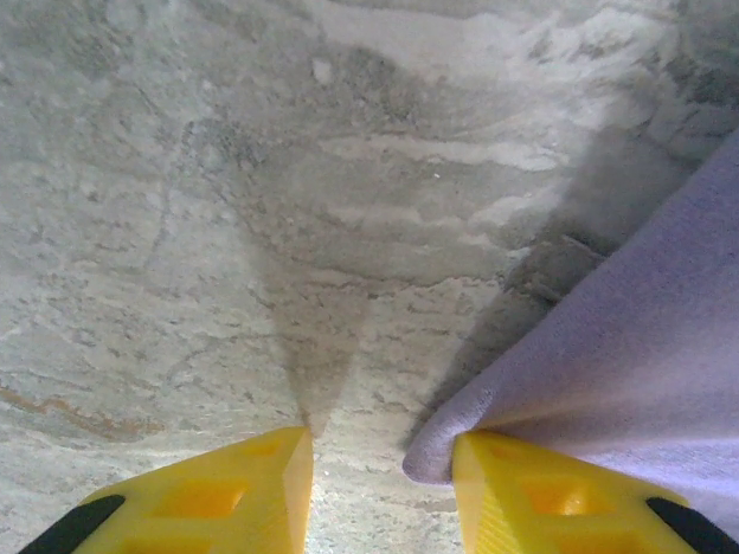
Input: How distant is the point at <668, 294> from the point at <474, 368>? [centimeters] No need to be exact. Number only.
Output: 3
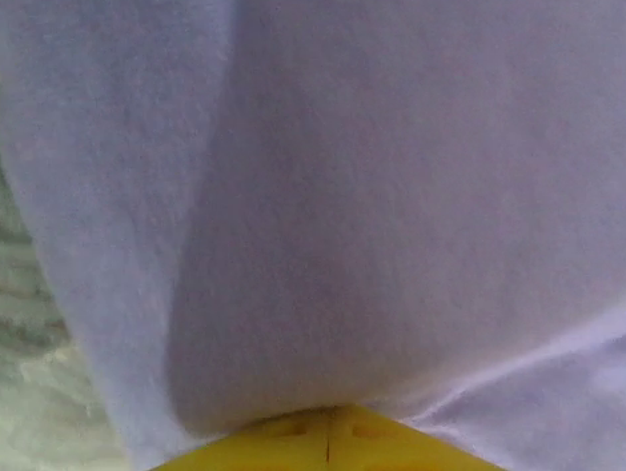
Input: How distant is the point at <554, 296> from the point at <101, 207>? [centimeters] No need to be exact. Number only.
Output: 8
